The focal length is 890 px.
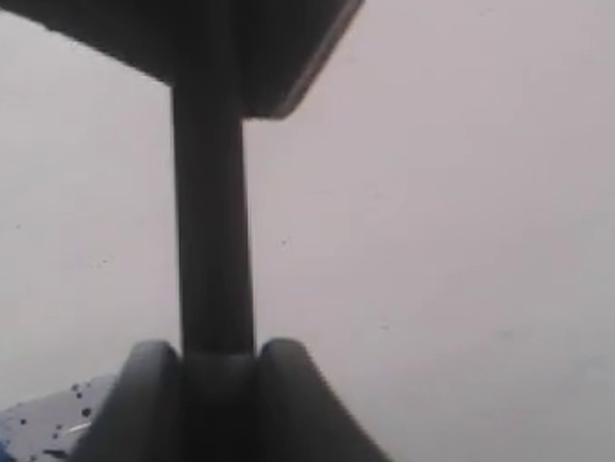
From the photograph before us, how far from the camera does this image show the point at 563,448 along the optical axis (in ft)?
0.981

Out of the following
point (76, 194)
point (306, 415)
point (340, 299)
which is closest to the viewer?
point (306, 415)

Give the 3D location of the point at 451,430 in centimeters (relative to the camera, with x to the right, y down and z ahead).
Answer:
(4.6, 6.4, 30.3)

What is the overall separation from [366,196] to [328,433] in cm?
26.7

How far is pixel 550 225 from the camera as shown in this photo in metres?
0.346

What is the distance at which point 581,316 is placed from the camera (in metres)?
0.325

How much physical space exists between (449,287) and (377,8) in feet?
0.497

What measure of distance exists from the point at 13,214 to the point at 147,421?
28.8cm

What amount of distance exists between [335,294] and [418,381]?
0.142 feet

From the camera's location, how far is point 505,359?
316 mm

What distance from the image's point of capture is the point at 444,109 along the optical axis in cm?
38.1

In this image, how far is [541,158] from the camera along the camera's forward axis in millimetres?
364

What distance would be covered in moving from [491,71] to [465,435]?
16.3 cm

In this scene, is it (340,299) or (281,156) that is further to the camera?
(281,156)

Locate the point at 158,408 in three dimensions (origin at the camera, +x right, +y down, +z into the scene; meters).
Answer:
(-0.016, 0.019, 0.098)

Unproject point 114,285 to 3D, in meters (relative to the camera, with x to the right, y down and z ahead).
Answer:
(-0.074, 0.021, 0.340)

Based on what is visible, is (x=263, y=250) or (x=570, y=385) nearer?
(x=570, y=385)

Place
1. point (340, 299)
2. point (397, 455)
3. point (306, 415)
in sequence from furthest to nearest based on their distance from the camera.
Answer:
1. point (340, 299)
2. point (397, 455)
3. point (306, 415)

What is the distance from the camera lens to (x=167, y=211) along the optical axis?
0.359 meters

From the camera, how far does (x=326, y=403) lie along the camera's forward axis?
0.100 meters

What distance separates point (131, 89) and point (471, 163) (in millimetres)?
153

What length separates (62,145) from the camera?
0.382 m

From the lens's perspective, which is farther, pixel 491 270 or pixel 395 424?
pixel 491 270
